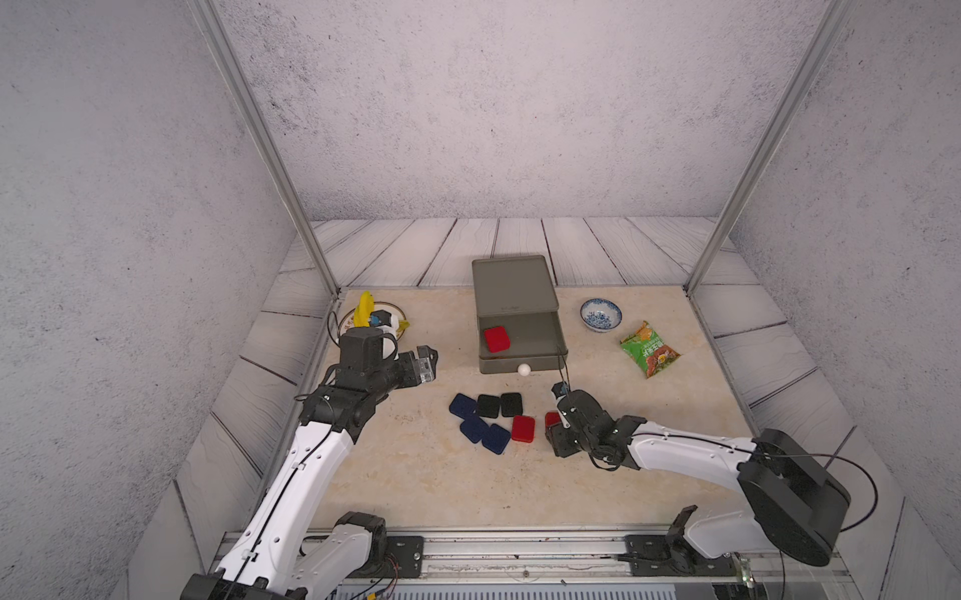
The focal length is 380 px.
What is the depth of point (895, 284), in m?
0.635
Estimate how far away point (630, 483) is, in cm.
84.2
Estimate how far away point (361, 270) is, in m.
1.226
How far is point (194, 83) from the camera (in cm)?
70.0
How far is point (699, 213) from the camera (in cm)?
107.0
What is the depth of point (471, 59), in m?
0.792
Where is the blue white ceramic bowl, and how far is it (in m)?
(601, 316), 1.138 m
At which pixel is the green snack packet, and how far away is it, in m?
(645, 346), 1.012 m
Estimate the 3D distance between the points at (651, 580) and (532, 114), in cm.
100.9
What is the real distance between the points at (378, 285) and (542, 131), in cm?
70.8
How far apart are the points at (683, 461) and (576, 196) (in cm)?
72.8
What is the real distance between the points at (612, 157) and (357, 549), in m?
0.992
